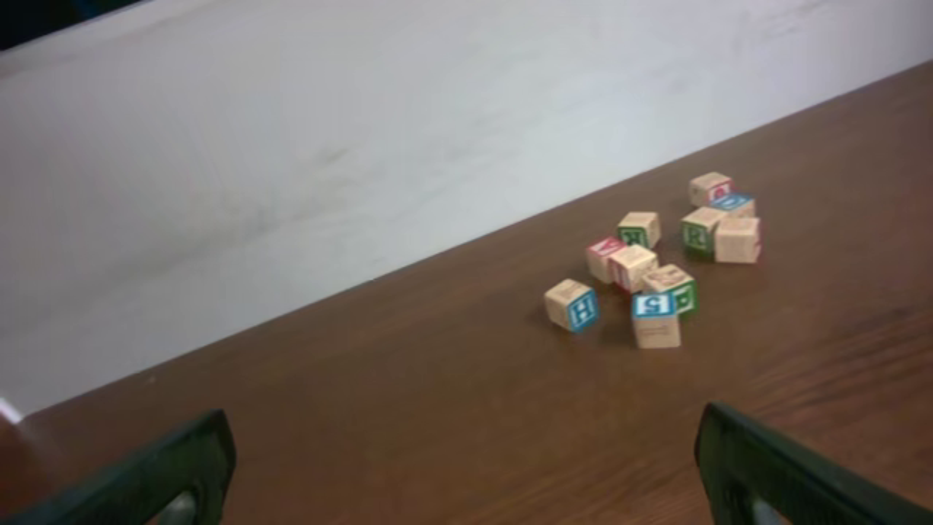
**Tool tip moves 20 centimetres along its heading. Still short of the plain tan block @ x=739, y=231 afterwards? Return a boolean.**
true

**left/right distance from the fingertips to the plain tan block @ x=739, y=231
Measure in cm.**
Around 23.3 centimetres to the right.

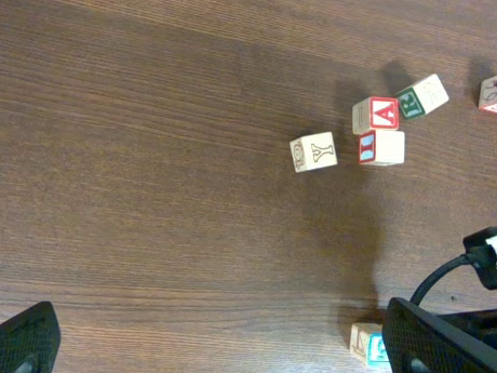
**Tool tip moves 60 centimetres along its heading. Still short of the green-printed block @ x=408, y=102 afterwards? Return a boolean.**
false

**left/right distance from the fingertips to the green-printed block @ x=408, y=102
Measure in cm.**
Around 18.5 centimetres to the right.

